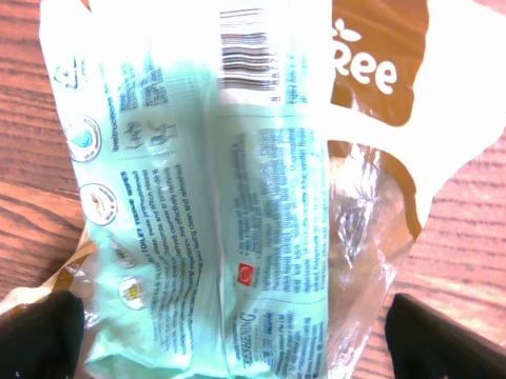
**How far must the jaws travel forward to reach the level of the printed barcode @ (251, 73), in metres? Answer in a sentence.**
Along where the gripper points, the separation between its tips and the printed barcode @ (251, 73) is 0.010 m.

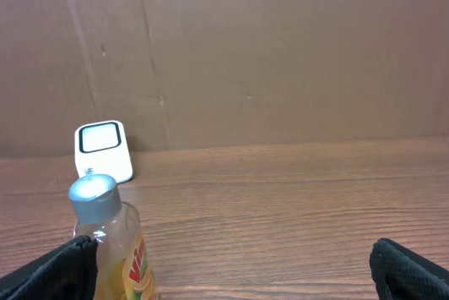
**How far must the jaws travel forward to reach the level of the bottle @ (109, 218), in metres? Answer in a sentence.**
Along where the gripper points, the separation between its tips and the bottle @ (109, 218) is 0.080 m.

